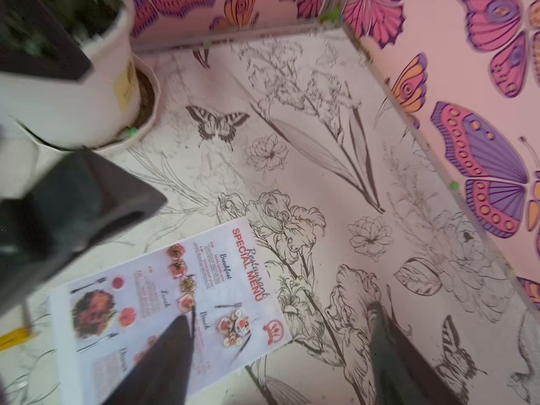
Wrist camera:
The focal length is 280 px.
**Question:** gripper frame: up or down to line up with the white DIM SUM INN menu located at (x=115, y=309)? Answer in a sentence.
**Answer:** The gripper should go down.

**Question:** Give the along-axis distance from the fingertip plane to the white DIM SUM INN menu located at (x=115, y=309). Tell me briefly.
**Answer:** Roughly 133 mm ahead of the tips.

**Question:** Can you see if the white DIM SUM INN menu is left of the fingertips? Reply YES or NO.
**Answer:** YES.

